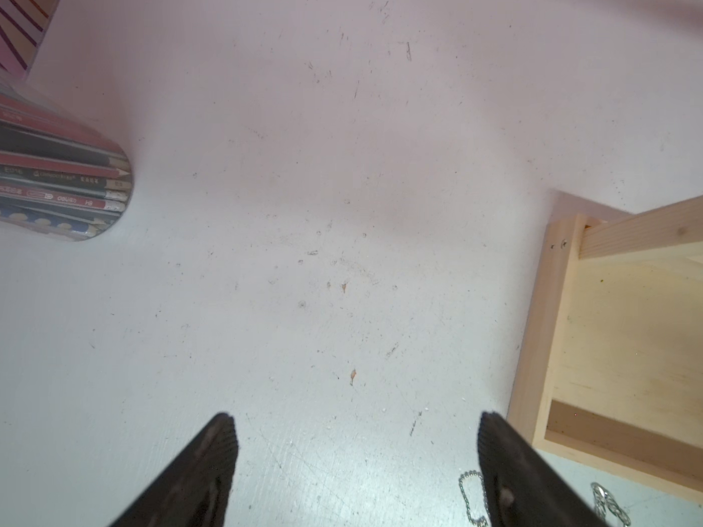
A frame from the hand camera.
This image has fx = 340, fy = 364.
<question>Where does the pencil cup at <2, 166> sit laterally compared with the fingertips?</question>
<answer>18.8 centimeters left</answer>
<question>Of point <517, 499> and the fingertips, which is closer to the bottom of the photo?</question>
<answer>point <517, 499></answer>
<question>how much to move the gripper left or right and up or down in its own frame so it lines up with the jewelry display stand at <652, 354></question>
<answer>22.9 centimeters right and 9.9 centimeters down</answer>
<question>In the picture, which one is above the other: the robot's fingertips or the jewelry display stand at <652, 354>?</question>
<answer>the jewelry display stand at <652, 354></answer>
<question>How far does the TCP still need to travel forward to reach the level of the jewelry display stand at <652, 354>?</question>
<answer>13.1 centimeters</answer>
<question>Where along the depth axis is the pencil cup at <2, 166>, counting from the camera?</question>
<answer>18.0 centimeters</answer>
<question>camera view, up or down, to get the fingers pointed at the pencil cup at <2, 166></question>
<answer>up</answer>
